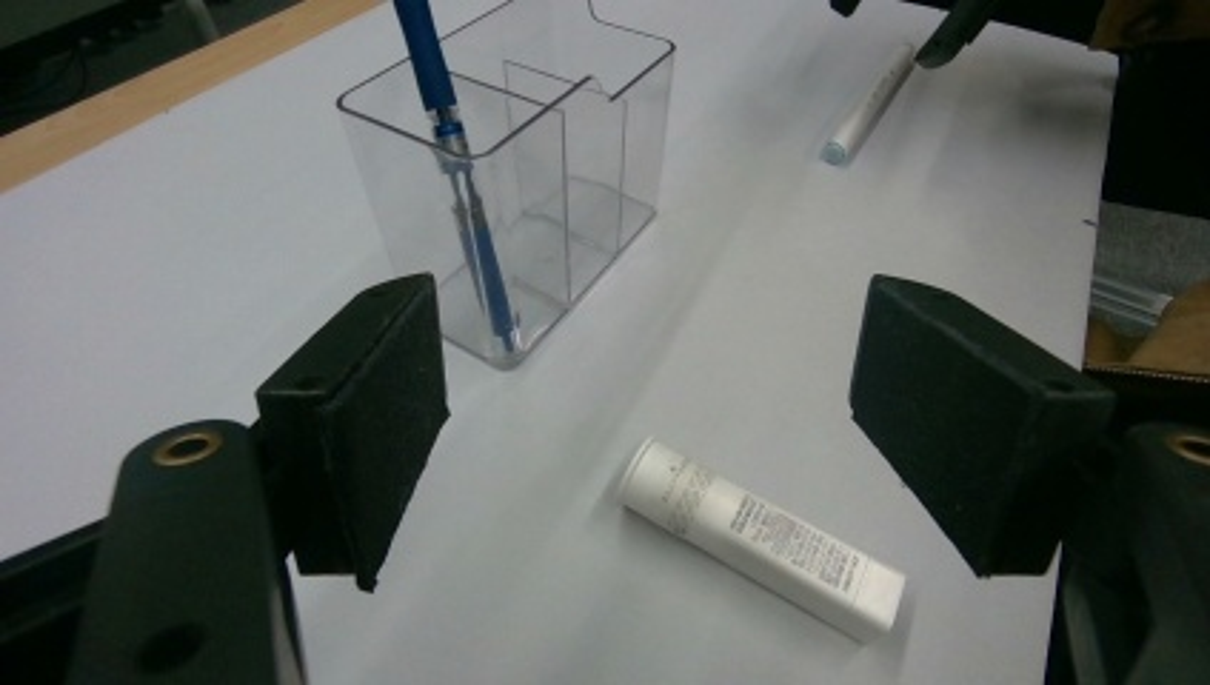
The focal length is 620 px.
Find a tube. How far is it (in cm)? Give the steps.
Pixel: (766, 538)
Endpoints: (627, 471), (898, 617)
Apparent size = sqrt((898 - 627)^2 + (617 - 471)^2) = 308 px
Real size ≈ 8.9 cm
Distance = focal length * real size / apparent size = 620 * 8.9 / 308 = 17.9 cm
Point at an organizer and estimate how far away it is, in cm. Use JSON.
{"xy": [572, 172], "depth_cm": 22.3}
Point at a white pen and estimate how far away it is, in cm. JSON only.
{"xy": [868, 109], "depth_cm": 36.7}
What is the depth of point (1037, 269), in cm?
29.8
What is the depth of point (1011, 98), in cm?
39.8
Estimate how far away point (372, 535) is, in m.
0.081
